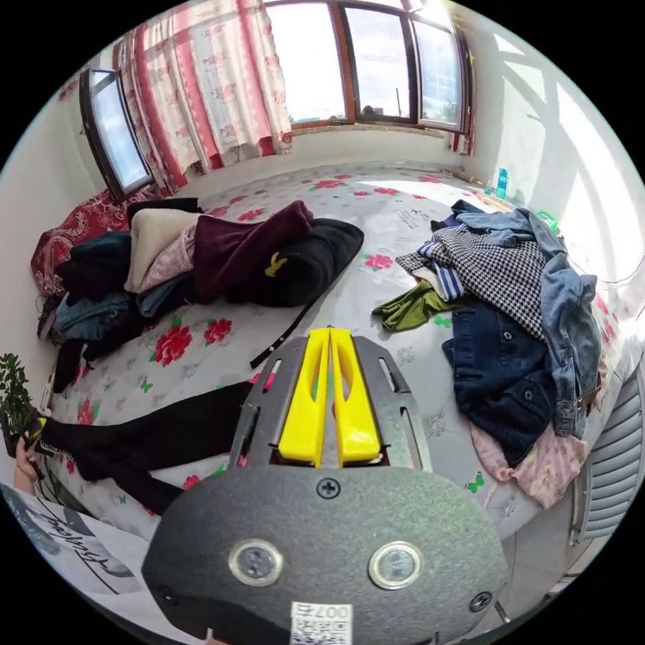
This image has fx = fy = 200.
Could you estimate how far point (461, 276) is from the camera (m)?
0.387 m
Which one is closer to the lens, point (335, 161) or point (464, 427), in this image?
point (464, 427)
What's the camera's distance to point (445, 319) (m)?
0.379 m
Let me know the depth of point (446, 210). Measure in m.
0.724 m
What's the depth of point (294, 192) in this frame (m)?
1.014 m
